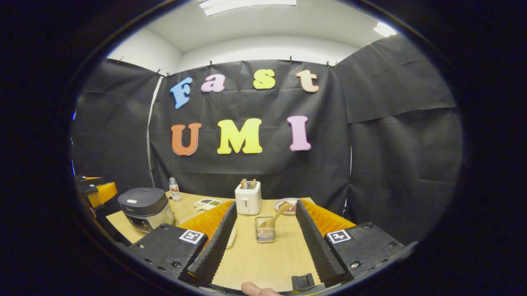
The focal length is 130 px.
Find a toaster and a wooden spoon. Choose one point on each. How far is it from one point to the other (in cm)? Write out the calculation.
Toaster: at (248, 198), depth ≈ 64.4 cm
Wooden spoon: at (280, 211), depth ≈ 41.6 cm
Offset in the image plane ≈ 14.8 cm
Depth offset = 64.4 - 41.6 = 22.8 cm
Straight-line distance = √(offset in the image plane² + depth offset²) = √(14.8² + 22.8²) = 27.2 cm
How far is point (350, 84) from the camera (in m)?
0.88
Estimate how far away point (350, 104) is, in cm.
92.1
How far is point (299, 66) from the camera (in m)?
1.08
